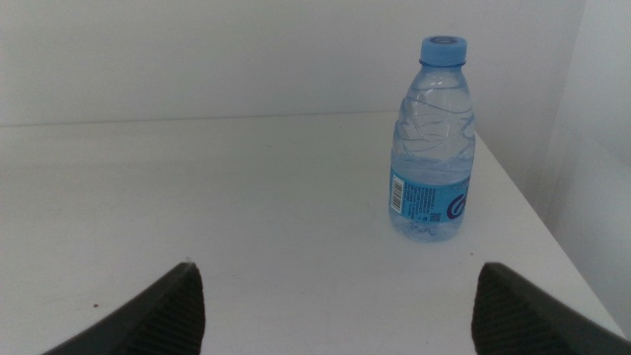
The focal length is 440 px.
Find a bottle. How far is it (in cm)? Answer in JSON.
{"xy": [435, 134], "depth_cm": 33.8}
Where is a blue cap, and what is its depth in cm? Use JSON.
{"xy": [444, 49], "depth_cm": 30.7}
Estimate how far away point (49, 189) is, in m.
0.49
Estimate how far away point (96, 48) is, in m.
0.57
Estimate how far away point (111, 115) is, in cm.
62.5
